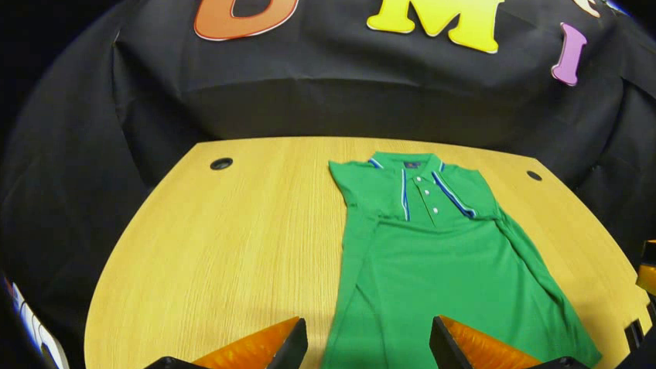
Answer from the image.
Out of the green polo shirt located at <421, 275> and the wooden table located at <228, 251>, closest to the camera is the green polo shirt.
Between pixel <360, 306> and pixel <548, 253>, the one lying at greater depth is pixel <548, 253>.
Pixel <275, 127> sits 0.637 m from the camera.
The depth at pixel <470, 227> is 0.339 m.
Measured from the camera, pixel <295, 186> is 0.445 m away.
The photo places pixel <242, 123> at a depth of 0.624 m.
